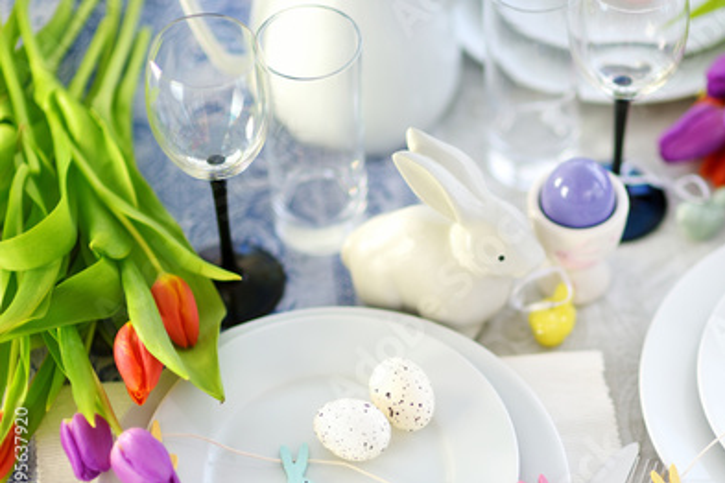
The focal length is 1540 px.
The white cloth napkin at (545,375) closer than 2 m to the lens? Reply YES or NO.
YES

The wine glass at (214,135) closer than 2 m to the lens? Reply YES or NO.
YES

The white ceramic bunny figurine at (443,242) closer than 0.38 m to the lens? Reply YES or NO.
NO

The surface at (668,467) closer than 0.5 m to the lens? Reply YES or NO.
NO

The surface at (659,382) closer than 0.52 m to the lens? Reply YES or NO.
NO

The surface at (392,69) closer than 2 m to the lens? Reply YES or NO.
YES

